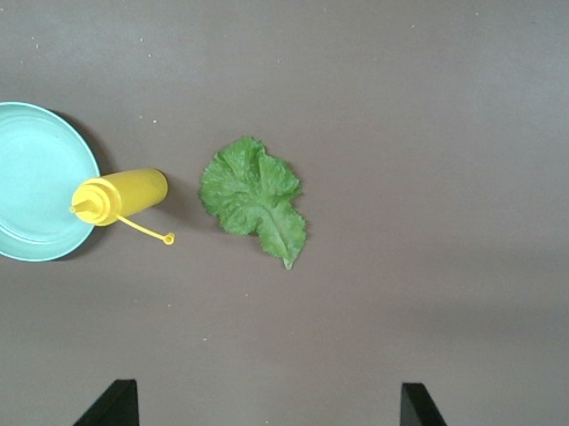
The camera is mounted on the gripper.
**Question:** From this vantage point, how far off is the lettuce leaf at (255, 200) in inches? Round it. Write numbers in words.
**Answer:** Twenty-two inches

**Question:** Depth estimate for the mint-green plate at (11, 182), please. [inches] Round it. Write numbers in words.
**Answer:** Twenty-three inches

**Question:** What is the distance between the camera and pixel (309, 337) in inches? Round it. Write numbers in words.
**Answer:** Twenty-three inches

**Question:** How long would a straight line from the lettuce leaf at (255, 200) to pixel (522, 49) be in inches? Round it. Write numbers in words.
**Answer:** Fourteen inches

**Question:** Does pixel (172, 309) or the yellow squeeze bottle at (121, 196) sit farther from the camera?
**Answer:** Pixel (172, 309)

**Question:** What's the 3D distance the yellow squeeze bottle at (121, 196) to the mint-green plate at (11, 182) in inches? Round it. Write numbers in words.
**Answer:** Nine inches

